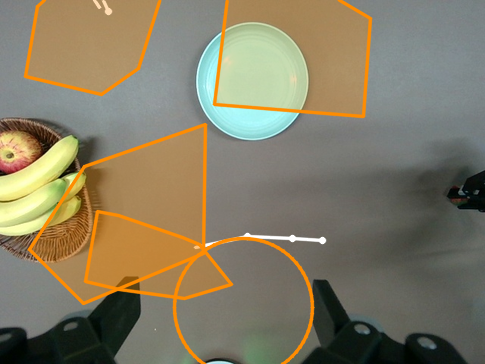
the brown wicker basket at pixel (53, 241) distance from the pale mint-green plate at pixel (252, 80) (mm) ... 506
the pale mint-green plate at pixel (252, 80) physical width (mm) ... 200
